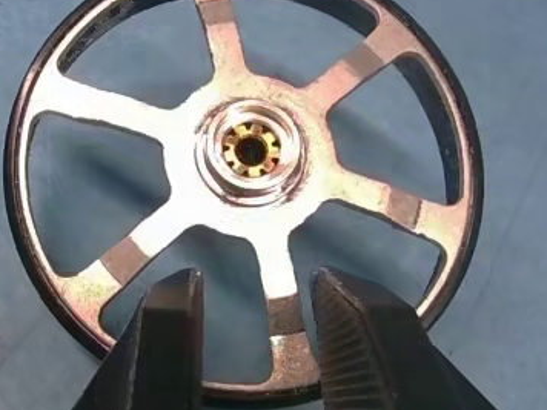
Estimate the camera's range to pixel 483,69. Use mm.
about 181 mm
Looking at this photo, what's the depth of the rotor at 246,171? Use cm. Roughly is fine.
about 10 cm
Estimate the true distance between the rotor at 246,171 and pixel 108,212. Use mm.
about 35 mm
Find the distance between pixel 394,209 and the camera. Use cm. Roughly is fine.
about 11 cm
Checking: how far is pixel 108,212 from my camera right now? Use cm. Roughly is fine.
about 12 cm
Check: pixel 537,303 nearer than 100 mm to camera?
no
